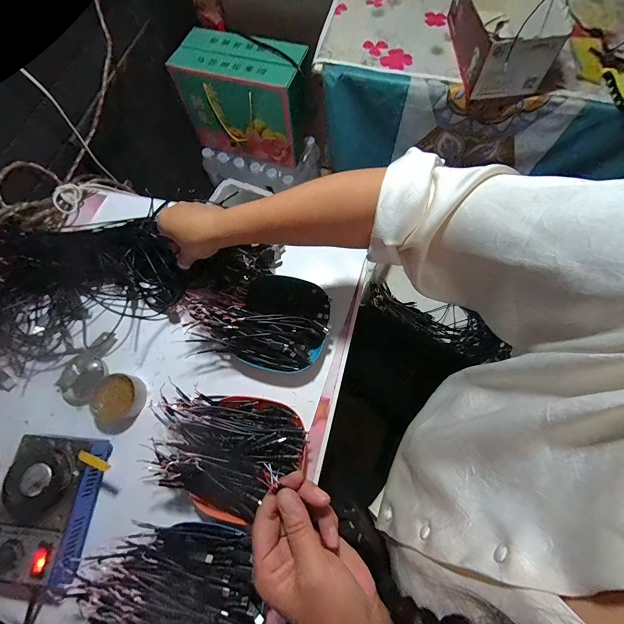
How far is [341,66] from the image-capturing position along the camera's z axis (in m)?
0.605

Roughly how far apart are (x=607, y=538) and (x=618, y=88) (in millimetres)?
781

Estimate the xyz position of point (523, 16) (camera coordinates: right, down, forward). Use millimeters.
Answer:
(409, -571, 578)

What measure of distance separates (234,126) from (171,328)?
0.662 meters

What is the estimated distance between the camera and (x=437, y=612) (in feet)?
0.723

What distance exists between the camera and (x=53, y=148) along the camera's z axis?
20.80 inches

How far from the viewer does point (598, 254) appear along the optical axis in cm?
17.6

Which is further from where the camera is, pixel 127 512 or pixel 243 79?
pixel 243 79

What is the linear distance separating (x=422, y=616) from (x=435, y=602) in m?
0.016

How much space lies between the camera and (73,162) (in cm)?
55.8

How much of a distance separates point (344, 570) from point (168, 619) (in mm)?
216

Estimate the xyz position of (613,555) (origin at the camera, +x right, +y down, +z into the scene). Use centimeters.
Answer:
(14.9, 12.0, 14.8)

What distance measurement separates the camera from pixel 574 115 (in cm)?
57.9

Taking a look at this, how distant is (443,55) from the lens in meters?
0.608

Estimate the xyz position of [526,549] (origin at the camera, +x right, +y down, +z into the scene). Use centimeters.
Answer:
(13.7, 15.2, 19.1)

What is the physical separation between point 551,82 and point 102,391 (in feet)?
3.034

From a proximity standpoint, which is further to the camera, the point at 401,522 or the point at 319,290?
the point at 319,290

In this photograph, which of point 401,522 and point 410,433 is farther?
point 410,433

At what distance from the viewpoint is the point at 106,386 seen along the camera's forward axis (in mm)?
414

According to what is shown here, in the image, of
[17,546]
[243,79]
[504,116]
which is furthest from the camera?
[243,79]

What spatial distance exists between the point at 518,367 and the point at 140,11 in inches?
40.54

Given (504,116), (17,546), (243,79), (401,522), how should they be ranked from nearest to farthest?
(401,522) < (17,546) < (504,116) < (243,79)

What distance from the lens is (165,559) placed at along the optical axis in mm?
326
